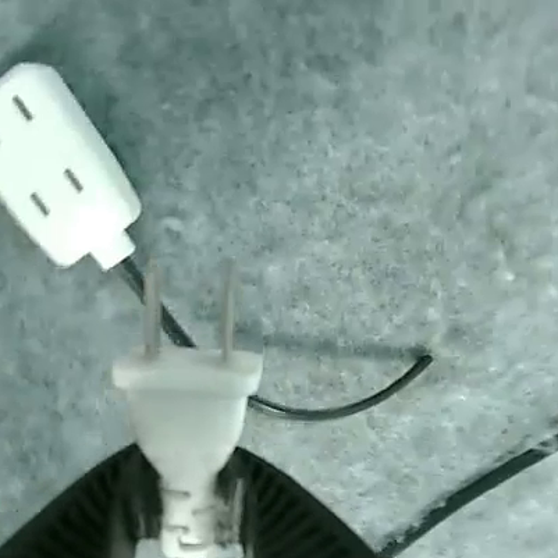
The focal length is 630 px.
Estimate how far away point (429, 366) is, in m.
0.21
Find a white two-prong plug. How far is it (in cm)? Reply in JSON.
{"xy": [187, 411], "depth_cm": 11.3}
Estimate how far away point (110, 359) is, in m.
0.20
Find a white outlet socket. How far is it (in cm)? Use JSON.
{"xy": [48, 163], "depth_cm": 16.8}
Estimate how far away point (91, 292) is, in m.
0.20
